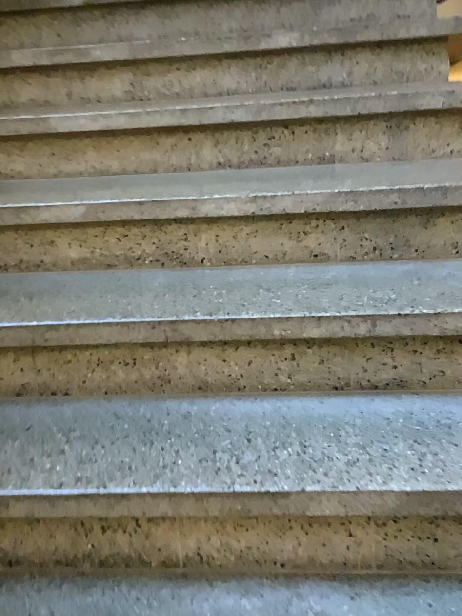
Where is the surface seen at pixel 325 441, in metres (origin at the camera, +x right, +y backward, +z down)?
(0.15, -1.29, 0.22)

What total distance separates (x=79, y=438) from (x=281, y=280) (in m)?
0.48

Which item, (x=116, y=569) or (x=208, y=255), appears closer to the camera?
(x=116, y=569)

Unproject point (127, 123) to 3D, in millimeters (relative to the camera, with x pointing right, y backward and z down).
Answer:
(-269, -1997, -480)

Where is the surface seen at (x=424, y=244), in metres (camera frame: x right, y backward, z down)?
(0.41, -1.65, -0.13)

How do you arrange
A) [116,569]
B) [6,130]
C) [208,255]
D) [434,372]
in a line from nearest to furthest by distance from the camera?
[116,569]
[434,372]
[208,255]
[6,130]

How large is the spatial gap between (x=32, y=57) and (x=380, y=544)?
173cm

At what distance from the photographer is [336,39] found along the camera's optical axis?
2091 mm

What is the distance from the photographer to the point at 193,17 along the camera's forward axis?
7.63ft

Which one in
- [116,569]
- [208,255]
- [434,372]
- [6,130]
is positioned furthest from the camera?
[6,130]

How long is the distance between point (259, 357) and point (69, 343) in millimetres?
361

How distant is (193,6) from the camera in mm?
2356

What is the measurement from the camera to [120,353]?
4.90 ft

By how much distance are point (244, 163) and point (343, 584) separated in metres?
1.04

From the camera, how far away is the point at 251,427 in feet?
4.47

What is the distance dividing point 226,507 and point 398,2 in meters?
1.65

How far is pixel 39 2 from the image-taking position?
2.52 m

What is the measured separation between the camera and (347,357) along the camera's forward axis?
146 centimetres

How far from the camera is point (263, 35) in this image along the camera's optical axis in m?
2.16

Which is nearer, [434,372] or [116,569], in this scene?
[116,569]

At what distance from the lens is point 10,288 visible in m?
1.66

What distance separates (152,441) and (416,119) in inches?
40.8
